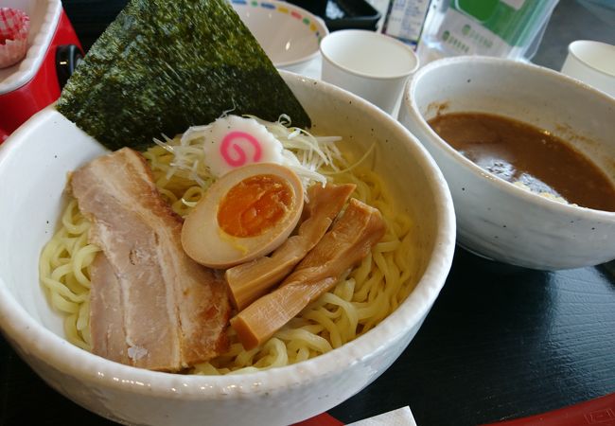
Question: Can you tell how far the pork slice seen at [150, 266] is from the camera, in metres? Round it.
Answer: 0.27 m

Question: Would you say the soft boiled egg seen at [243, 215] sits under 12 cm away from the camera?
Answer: No

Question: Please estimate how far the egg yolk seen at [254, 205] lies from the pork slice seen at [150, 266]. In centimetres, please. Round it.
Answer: 5 cm

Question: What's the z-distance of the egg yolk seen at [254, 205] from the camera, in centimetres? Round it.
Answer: 28 cm

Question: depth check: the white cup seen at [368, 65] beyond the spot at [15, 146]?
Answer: Yes

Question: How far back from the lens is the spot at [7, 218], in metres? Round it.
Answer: 0.25 m

